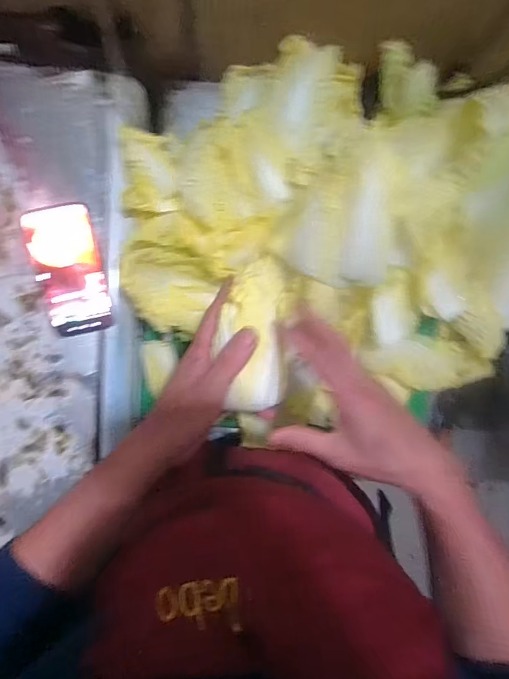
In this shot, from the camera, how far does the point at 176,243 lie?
0.568 m

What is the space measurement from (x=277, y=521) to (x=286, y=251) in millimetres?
326

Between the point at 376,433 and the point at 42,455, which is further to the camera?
the point at 42,455

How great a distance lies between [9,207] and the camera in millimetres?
552

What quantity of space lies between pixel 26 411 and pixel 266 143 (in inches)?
18.74

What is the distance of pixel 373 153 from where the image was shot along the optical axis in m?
0.477

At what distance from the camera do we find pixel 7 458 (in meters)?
0.556

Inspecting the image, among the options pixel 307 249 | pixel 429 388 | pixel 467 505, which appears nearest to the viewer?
pixel 467 505

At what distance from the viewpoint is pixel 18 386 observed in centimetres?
55.9

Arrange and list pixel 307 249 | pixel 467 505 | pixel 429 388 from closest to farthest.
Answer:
pixel 467 505 < pixel 307 249 < pixel 429 388

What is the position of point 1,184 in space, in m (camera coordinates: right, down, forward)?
(-0.321, -0.195, 0.551)

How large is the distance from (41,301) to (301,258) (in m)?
0.342

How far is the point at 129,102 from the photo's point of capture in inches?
22.18

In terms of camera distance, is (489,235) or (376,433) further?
(489,235)

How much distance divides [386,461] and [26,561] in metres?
0.301

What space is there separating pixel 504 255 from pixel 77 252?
58.6 cm

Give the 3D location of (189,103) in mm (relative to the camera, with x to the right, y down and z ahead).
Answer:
(-91, -329, 621)

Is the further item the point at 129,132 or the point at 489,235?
the point at 489,235

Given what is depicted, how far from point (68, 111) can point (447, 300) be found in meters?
0.567

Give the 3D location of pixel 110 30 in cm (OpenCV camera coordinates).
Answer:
(-17.7, -37.8, 55.2)

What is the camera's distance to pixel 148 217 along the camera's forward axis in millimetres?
557

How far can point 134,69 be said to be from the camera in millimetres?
587

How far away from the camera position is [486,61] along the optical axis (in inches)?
19.63
